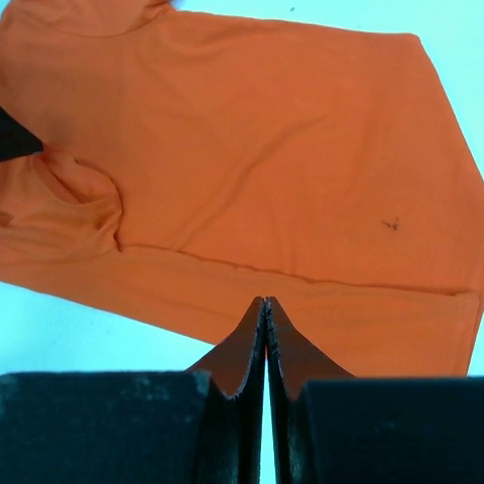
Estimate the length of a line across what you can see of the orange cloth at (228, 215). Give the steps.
Real size ~ 33.9 cm
Edge pixels: (207, 340), (263, 21)
Size in the image = sqrt((263 - 207)**2 + (340 - 21)**2) = 324 px
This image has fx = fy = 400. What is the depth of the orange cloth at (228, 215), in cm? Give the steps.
Distance = focal length * real size / size in the image = 400 * 33.9 / 324 = 41.9 cm
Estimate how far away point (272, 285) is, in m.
0.409
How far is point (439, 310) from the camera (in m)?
0.373
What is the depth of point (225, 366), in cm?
8.4
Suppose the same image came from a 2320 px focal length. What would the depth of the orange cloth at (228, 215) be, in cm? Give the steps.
Distance = focal length * real size / size in the image = 2320 * 33.9 / 324 = 242.7 cm
